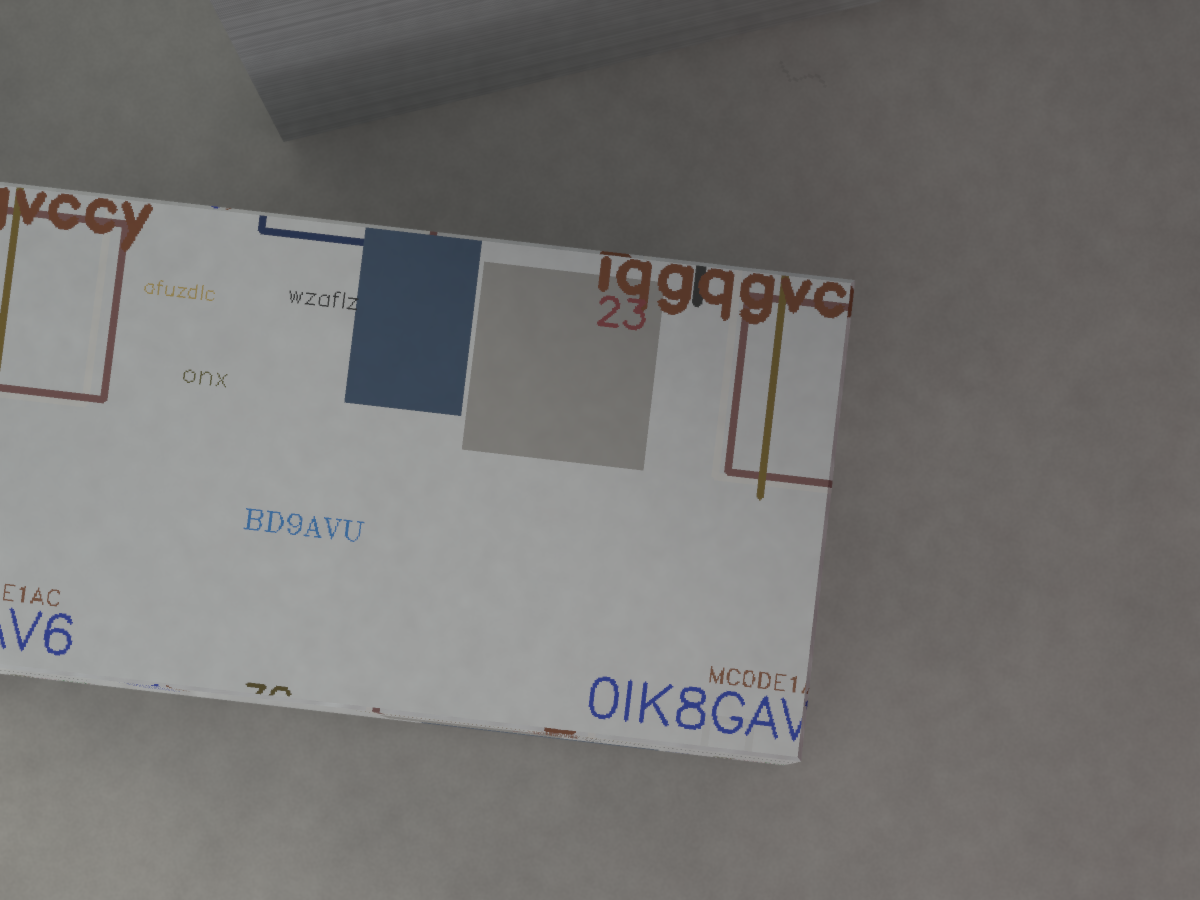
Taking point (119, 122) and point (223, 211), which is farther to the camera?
point (119, 122)

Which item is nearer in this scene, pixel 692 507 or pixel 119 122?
pixel 692 507

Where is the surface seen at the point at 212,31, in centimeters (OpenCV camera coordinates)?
(-8.5, -9.1, 92.1)

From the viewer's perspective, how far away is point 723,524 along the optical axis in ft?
2.690

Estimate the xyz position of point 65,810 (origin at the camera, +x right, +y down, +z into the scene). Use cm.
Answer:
(-11.5, 7.8, 90.7)

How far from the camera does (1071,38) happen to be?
3.017ft

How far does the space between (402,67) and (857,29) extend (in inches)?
4.47

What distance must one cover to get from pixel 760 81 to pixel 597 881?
0.581 ft

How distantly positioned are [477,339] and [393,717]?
9.2cm

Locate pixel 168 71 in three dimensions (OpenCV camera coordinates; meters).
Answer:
(-0.094, -0.083, 0.920)

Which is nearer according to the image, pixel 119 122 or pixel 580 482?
pixel 580 482

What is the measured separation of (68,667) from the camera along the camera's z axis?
32.21 inches

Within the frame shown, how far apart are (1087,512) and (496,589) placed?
15.6 centimetres

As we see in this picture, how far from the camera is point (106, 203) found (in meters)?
0.826

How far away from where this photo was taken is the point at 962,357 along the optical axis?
91.4 cm

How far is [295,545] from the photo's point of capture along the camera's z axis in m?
0.820

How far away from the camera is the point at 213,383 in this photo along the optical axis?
823 mm

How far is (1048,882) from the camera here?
0.905 metres

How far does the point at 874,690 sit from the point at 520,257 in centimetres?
14.4

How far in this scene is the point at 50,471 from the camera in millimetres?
821
